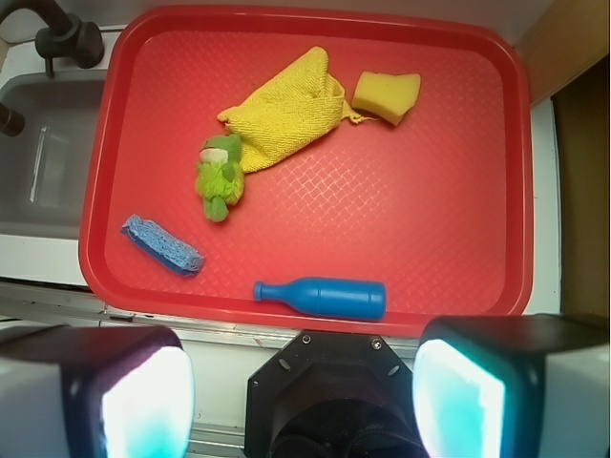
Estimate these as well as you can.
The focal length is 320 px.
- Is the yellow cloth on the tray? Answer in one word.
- Yes
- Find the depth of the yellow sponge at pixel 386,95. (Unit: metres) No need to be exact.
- 0.28m
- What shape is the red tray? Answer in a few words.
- Rectangle with rounded corners
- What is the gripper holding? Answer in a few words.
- Nothing
